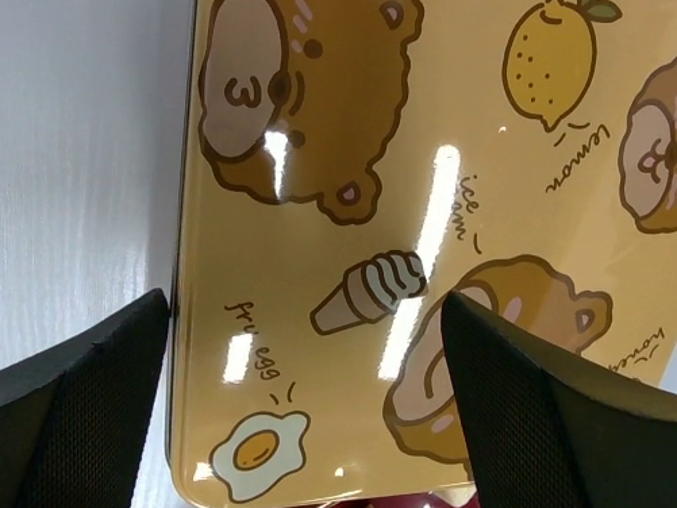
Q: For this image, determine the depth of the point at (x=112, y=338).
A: 10.6 cm
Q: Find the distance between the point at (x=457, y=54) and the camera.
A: 13.3 cm
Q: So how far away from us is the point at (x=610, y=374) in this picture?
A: 9.2 cm
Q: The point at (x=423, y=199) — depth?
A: 14.5 cm
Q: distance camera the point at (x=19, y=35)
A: 15.1 cm
